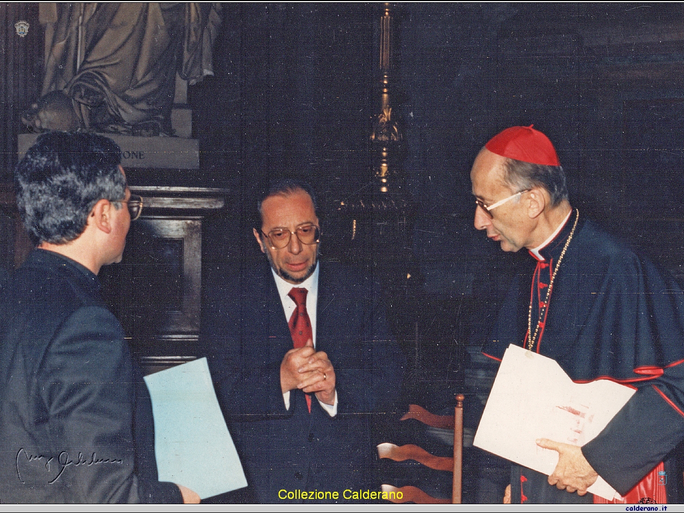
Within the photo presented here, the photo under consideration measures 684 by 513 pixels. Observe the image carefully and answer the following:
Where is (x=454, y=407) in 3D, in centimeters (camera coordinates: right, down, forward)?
(54, 73, 292)

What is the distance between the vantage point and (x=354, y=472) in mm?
2910

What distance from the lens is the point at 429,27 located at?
117 inches

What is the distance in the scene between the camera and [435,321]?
296 cm

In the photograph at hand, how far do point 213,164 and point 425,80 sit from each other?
1121 mm

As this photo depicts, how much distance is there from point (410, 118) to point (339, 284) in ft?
2.90

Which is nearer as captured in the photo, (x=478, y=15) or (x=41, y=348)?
(x=41, y=348)

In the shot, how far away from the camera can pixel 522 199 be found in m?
2.74

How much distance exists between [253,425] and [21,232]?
1.44m

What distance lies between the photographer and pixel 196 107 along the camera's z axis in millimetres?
2971

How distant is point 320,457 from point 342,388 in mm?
347

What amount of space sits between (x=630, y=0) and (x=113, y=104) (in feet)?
8.49

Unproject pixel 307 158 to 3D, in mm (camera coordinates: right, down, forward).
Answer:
(-167, -480, 2949)

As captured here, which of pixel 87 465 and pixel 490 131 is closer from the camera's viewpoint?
pixel 87 465

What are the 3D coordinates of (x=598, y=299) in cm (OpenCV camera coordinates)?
(117, 20, 277)

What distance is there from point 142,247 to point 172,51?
97 centimetres

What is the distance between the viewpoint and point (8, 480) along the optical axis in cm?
273

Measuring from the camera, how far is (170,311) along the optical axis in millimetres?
2901

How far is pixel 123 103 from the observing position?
293cm

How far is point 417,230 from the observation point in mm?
2968

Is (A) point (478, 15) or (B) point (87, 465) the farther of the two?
(A) point (478, 15)
